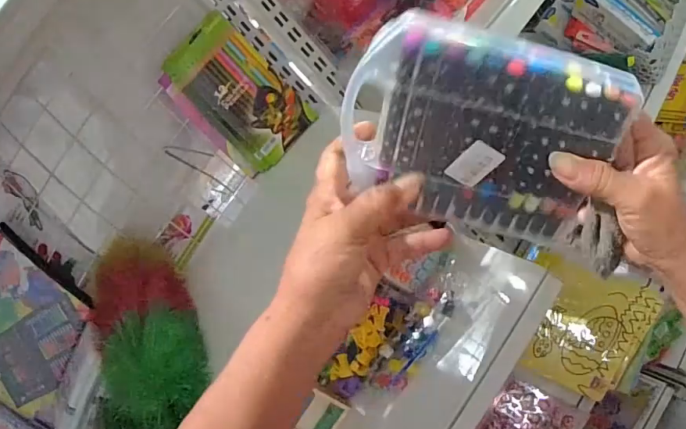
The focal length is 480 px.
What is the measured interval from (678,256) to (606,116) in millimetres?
103

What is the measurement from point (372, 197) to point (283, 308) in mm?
85

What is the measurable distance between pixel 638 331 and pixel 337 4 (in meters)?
0.77

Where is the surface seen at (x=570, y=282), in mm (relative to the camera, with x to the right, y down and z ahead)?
(475, 157, 941)

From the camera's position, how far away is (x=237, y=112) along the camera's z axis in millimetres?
616

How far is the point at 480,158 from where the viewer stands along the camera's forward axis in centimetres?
28.0

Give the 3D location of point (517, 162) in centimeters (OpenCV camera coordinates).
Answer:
(10.6, -3.2, 27.7)

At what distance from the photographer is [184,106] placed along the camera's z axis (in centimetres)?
64.9

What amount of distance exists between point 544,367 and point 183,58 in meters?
0.86

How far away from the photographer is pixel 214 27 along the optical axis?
1.910ft

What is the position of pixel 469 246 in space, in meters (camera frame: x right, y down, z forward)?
(0.214, 0.056, 0.800)

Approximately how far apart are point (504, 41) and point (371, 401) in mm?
645

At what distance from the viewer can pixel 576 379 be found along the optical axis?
2.693ft

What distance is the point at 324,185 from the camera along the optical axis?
31.5 centimetres

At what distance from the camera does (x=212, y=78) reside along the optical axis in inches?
23.88

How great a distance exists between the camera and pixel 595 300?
2.855ft

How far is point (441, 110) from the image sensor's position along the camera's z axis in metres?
0.26
